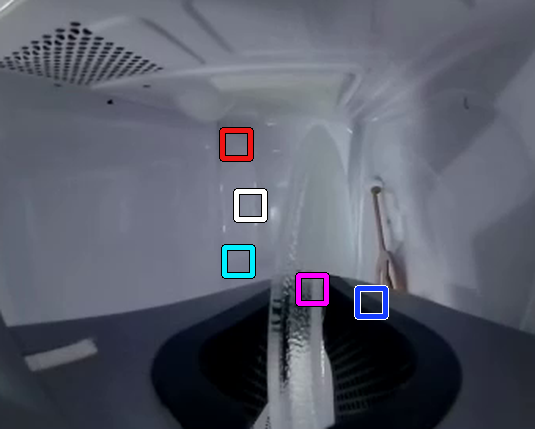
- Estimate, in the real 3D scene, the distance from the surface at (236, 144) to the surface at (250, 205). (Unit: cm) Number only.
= 8.5
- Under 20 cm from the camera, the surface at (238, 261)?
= No.
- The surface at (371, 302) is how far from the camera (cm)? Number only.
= 6.7
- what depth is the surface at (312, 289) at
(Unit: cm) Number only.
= 8.9
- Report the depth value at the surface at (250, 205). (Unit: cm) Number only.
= 33.0
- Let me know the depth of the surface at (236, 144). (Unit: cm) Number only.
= 30.6
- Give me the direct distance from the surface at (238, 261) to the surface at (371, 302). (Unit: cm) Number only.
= 29.8
